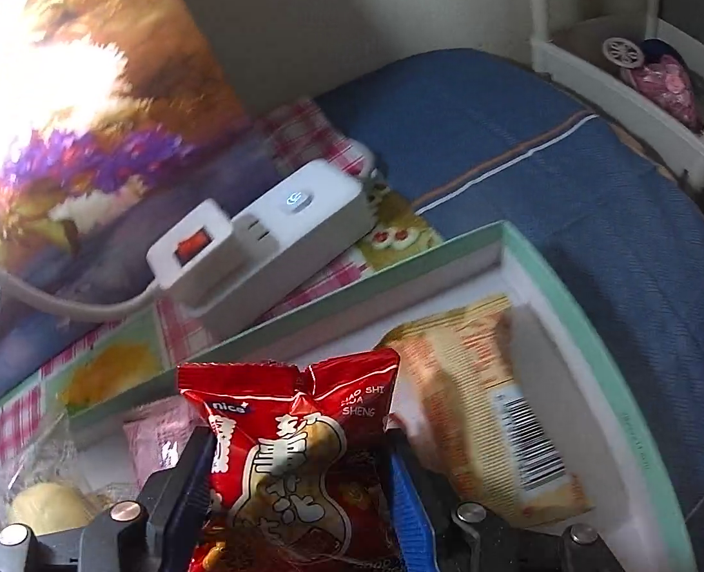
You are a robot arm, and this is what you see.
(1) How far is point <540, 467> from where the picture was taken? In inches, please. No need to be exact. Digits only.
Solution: 4
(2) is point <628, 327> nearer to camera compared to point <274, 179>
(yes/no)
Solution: yes
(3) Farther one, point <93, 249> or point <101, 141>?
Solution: point <93, 249>
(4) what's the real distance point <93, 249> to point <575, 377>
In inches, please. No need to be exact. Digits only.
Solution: 11
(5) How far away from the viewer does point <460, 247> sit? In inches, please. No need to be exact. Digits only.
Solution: 7
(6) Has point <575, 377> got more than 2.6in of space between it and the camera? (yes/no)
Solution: yes
